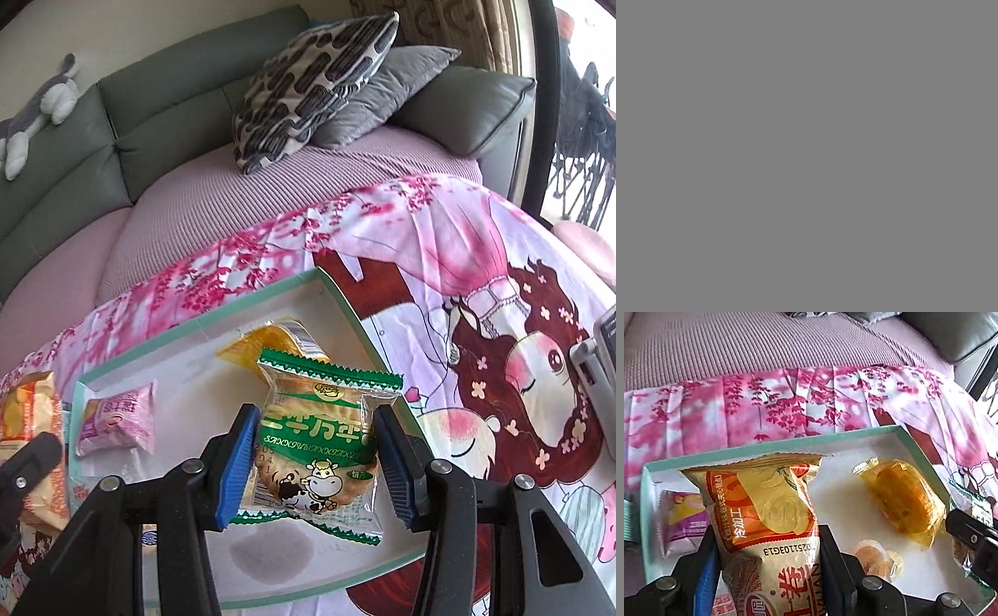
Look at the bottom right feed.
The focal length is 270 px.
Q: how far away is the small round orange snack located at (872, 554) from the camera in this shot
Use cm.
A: 20.4cm
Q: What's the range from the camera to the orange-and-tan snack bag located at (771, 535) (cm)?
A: 9.6cm
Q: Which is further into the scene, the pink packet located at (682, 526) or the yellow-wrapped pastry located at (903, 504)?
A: The yellow-wrapped pastry
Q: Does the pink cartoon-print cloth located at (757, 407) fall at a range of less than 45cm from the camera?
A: Yes
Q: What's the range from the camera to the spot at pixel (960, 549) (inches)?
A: 6.6in
